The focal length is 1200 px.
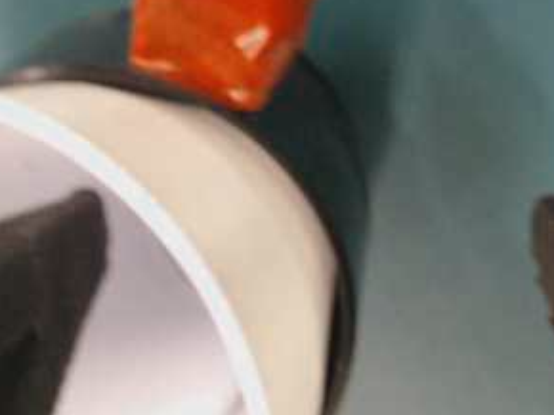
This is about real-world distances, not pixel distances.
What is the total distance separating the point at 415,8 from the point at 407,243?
0.045 metres

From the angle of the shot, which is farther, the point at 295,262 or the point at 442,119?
the point at 442,119

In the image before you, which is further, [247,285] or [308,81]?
[308,81]

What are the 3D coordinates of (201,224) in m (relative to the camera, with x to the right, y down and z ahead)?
(-0.008, 0.002, 0.131)

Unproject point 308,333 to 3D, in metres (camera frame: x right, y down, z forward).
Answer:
(0.004, 0.016, 0.148)

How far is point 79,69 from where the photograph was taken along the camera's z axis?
158 mm

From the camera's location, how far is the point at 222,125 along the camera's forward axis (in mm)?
156

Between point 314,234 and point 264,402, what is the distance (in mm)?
35

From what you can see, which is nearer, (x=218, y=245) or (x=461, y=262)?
(x=218, y=245)

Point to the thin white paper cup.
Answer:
[86,345]

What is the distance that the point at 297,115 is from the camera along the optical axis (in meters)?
0.181

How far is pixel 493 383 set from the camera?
0.235m

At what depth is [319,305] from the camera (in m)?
0.155

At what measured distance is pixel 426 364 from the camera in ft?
0.773

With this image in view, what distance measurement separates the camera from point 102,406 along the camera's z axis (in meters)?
0.191

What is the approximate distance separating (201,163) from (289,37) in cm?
2.3

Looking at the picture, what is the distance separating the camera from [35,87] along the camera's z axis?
0.501 feet
